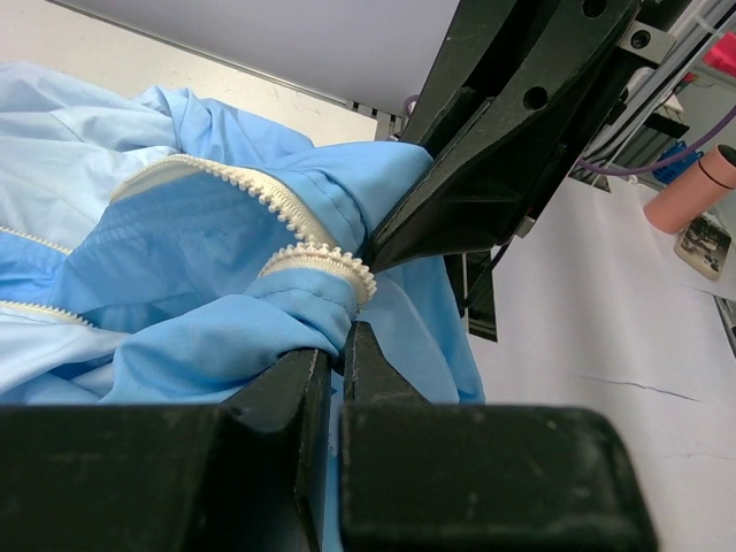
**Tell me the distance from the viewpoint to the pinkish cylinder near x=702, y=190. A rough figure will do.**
26in, roughly.

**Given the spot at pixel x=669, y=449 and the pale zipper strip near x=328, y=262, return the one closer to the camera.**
That's the pale zipper strip near x=328, y=262.

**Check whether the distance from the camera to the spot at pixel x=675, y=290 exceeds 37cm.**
Yep

